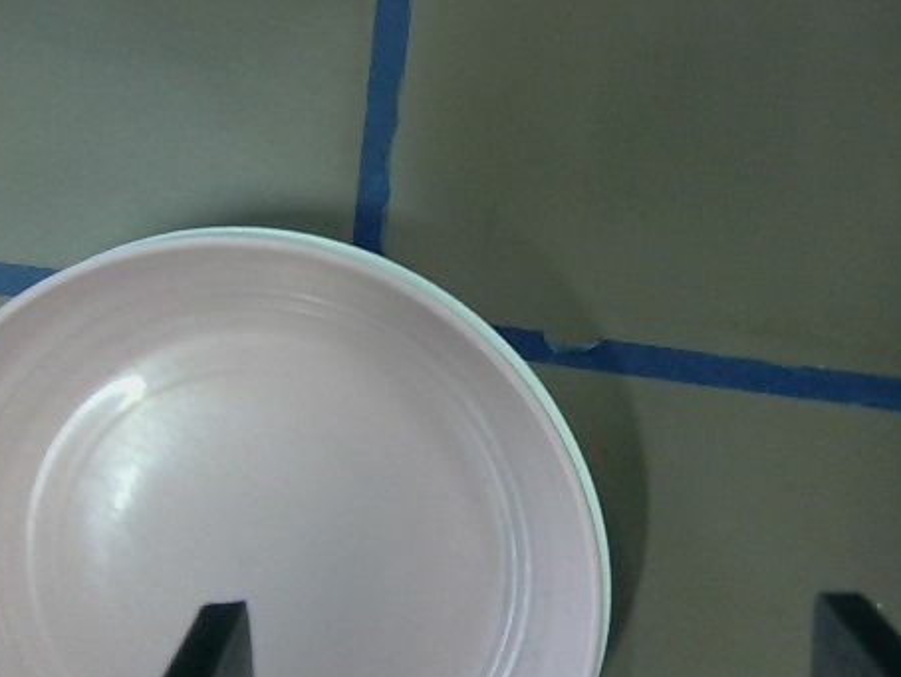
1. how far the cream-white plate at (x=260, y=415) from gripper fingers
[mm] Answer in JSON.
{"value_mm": 153}
